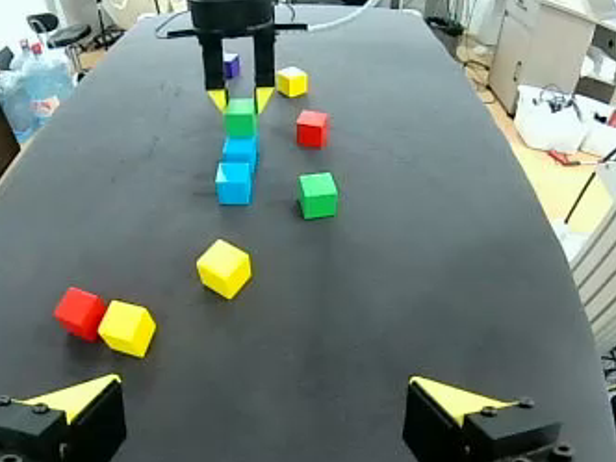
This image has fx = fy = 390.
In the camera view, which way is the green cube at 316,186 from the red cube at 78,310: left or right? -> right
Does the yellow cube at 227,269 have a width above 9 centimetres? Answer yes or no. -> no
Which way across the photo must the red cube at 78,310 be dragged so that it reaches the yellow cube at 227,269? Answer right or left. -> right
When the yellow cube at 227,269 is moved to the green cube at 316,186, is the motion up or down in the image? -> up
